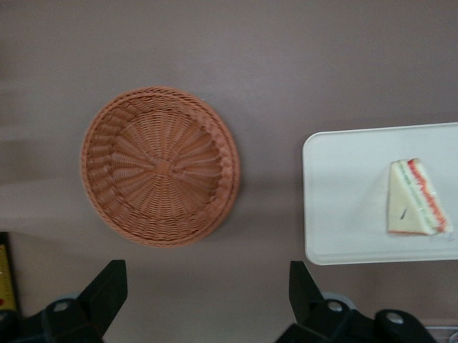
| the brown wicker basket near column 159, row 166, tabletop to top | 2.3 inches |
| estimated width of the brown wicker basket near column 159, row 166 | 11.4 inches |
